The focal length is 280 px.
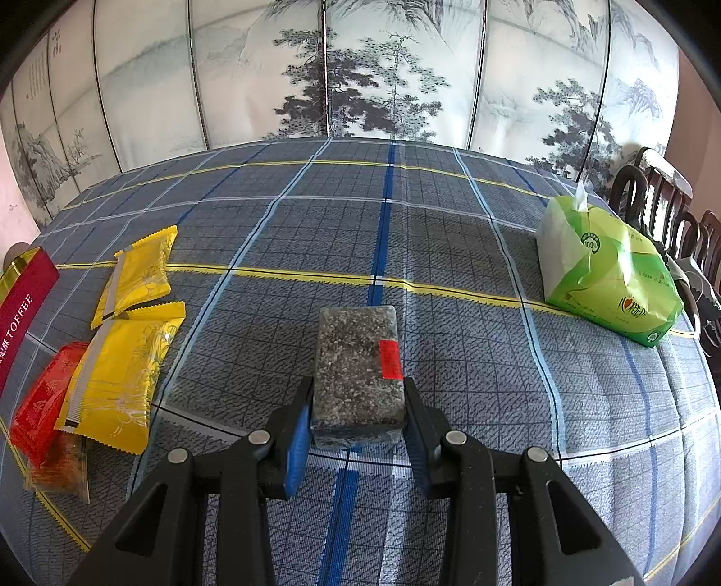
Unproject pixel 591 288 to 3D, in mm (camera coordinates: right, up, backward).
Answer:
(155, 16, -132)

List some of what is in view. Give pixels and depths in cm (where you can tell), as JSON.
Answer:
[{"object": "checked tablecloth", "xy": [451, 253], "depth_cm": 19.6}, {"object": "red packet", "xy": [43, 401]}, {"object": "green tissue pack", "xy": [604, 280]}, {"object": "speckled grey snack block", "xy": [356, 370], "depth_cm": 10.6}, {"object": "box", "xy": [23, 316]}]

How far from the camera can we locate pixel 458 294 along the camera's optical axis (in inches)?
6.64

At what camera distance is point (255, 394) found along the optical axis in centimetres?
12.5

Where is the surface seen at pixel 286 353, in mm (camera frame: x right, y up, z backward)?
(-36, -21, -141)

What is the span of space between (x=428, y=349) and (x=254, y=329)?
0.097 meters

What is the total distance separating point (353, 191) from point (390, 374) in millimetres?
212

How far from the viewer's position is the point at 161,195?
0.292 metres

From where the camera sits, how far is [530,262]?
19.3cm

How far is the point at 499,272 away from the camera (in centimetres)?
18.3

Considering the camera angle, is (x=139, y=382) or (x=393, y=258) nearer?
(x=139, y=382)

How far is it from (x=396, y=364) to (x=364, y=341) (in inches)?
0.64

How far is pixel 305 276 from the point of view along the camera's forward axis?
0.178 metres

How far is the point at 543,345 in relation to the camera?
142 millimetres

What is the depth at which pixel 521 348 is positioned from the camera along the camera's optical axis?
141 millimetres

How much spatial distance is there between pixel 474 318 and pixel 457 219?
0.383 ft

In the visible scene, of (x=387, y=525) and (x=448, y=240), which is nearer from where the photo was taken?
(x=387, y=525)

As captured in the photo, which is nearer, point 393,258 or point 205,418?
point 205,418
